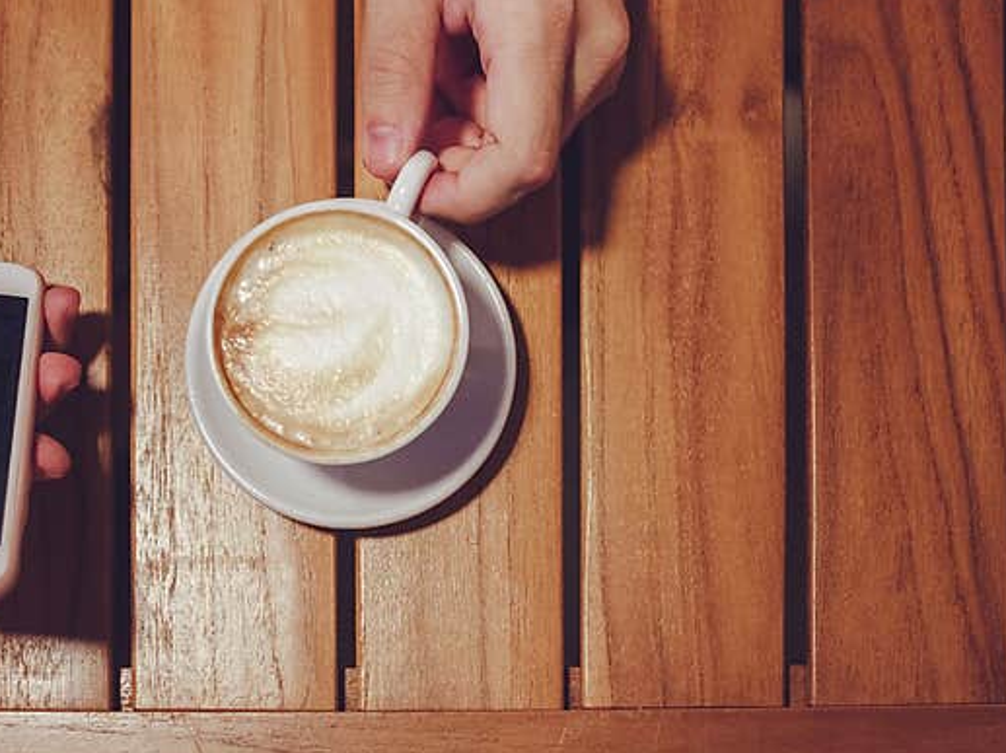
Question: The white ceramic cup width?
a. 4.0 centimetres
b. 10.3 centimetres
c. 6.4 centimetres
d. 16.6 centimetres
Answer: b. 10.3 centimetres

Question: How far away from the viewer does the white saucer sit?
a. 70.6 centimetres
b. 13.1 centimetres
c. 40.3 centimetres
d. 23.0 centimetres
Answer: a. 70.6 centimetres

Question: Please work out how wide the white saucer is.
a. 12.7 centimetres
b. 7.5 centimetres
Answer: a. 12.7 centimetres

